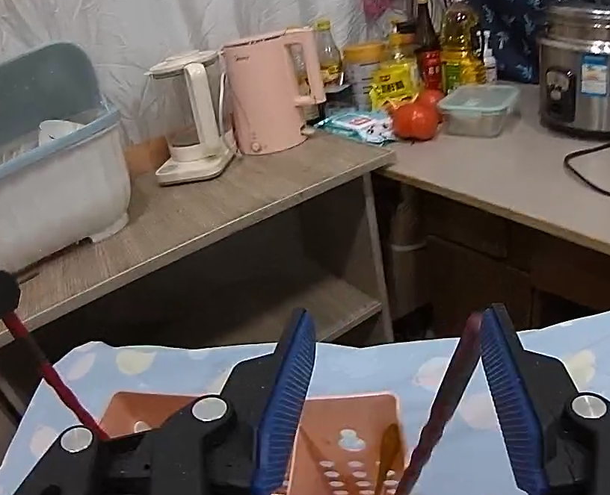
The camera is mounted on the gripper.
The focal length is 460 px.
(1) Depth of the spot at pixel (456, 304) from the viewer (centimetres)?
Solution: Around 102.7 cm
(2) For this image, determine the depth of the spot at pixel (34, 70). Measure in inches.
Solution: Around 26.4 in
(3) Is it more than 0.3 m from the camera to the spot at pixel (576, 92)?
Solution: Yes
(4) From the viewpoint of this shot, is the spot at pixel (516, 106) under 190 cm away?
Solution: Yes
